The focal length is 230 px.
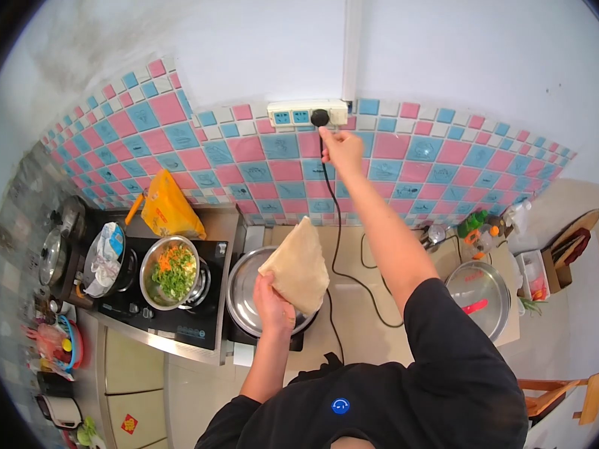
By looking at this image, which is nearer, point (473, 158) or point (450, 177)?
point (473, 158)

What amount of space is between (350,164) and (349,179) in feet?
0.104

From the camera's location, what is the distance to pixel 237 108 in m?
0.490

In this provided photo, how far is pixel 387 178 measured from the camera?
69.4cm

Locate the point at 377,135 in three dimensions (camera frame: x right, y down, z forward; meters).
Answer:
(0.200, -0.231, 0.541)

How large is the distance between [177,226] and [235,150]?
1.231 feet

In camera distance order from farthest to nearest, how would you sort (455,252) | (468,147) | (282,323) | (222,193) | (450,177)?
(455,252), (222,193), (450,177), (468,147), (282,323)

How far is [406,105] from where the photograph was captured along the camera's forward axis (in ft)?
1.443

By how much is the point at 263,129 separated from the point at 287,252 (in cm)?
32.7

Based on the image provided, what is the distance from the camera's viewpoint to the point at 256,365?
1.166 feet

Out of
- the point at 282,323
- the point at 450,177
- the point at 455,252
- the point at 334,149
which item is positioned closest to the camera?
the point at 282,323

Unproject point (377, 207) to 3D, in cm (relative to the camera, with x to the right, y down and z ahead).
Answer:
(13.2, -2.9, 37.4)

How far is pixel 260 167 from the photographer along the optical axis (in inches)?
26.97

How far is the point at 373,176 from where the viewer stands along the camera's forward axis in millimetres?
692

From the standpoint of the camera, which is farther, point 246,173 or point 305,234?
point 246,173

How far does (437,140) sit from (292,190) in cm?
50.7

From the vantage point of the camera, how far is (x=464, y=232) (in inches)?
37.73

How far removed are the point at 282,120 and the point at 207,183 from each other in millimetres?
414

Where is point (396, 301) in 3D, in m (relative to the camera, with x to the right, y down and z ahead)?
(0.155, 0.124, 0.332)

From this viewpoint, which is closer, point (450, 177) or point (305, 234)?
point (305, 234)

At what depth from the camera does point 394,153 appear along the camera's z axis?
592mm

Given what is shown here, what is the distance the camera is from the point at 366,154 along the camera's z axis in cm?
60.8

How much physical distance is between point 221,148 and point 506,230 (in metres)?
1.477
